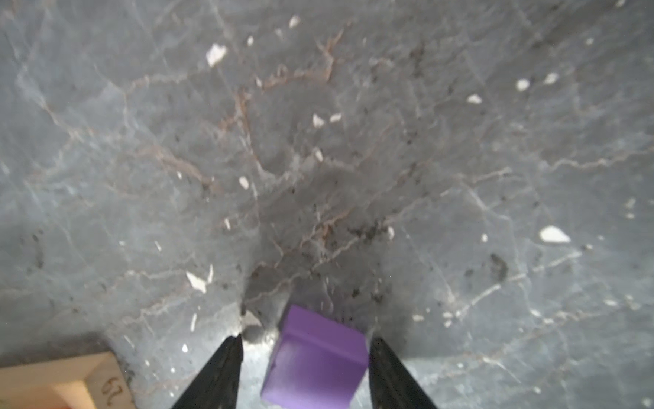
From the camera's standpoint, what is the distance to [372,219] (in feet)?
0.29

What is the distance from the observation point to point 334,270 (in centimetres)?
9.2

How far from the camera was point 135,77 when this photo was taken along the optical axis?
0.254 feet

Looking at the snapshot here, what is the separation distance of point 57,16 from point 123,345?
0.12m

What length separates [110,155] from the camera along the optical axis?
0.08 meters

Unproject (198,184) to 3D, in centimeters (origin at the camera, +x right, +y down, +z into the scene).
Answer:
(-4.6, -0.7, 8.5)

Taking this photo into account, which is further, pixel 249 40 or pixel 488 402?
pixel 488 402

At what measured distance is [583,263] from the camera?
91mm

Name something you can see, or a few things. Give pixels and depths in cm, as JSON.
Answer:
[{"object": "tabletop", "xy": [311, 137], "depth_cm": 8.2}, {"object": "purple wooden cube", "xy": [315, 369], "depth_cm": 8.2}]

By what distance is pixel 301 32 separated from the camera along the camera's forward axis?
0.247 feet

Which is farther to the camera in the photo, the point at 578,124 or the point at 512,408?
the point at 512,408

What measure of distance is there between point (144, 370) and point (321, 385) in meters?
0.08

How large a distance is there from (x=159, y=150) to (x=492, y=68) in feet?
0.36

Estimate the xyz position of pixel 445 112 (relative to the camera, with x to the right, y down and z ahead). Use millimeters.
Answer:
(36, -27, 81)

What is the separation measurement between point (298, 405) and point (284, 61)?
10.6 centimetres

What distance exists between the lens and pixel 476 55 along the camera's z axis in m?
0.08

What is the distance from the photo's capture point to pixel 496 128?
8.2cm
